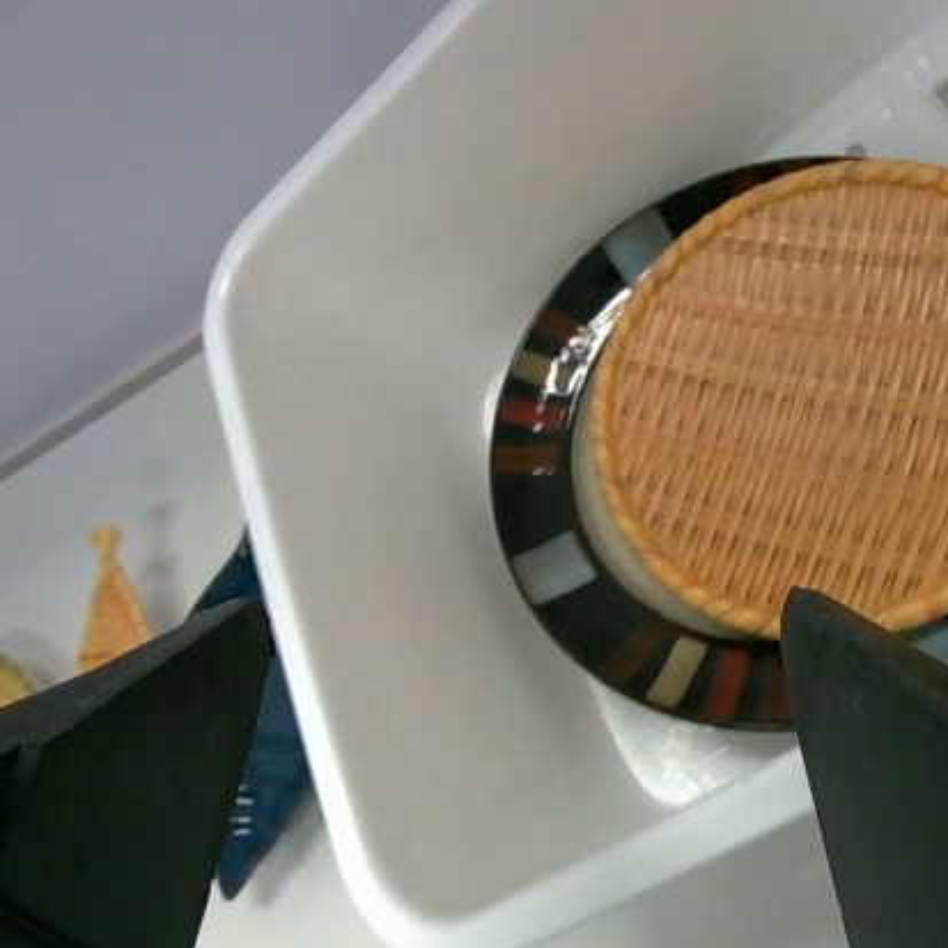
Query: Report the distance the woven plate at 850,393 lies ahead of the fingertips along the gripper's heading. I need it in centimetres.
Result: Around 14.8 cm to go.
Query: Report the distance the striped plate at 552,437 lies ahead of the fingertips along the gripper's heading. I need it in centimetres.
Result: Around 18.0 cm to go.
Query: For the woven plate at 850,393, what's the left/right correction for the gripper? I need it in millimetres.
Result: 108 mm to the right or so.
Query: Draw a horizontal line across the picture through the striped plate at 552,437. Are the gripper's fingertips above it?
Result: No.
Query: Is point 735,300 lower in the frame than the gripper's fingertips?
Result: No.
